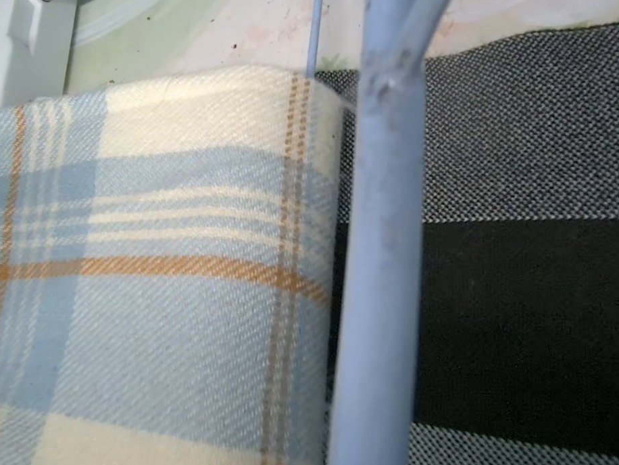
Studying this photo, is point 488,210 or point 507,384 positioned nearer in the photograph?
point 507,384

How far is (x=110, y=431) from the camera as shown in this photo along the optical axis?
16.9 cm

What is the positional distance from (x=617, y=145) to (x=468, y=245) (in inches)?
2.50

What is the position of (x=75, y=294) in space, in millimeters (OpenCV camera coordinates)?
(-108, 27, 201)

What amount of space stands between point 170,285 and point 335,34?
158 mm

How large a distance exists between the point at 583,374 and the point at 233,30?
0.248 metres

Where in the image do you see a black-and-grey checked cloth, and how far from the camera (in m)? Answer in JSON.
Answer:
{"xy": [608, 294], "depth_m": 0.165}

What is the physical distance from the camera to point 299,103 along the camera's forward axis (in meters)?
0.196

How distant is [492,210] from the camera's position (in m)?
0.189

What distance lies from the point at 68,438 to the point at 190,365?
0.061 metres

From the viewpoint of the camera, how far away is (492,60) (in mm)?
209

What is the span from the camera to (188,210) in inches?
7.55

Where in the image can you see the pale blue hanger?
(373,273)

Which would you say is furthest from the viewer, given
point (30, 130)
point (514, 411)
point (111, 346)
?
point (30, 130)

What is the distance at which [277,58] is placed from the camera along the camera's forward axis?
10.40 inches

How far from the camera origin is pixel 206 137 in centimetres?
20.1

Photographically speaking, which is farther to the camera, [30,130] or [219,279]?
[30,130]

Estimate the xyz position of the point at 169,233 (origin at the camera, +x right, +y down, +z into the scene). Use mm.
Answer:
(-60, 1, 192)

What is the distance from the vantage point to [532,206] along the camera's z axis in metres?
0.184
